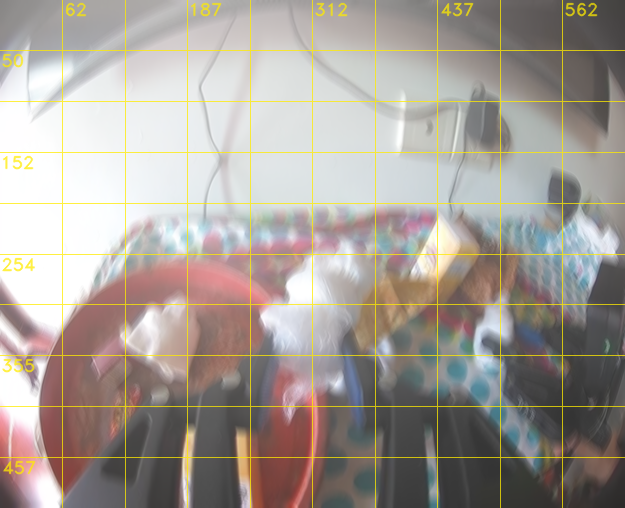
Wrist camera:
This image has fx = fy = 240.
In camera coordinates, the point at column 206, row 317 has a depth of 24.1 centimeters.
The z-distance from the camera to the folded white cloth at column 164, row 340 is 17.5 centimeters.
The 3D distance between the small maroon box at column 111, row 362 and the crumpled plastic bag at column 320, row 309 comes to 21.8 centimeters.
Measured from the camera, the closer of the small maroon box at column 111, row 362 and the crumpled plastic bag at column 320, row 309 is the crumpled plastic bag.
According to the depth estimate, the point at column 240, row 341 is 22.1 centimeters from the camera.
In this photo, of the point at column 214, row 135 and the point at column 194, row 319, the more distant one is the point at column 214, row 135.
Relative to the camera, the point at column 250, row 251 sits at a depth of 31.0 centimeters.
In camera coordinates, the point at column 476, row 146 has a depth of 26.1 centimeters.
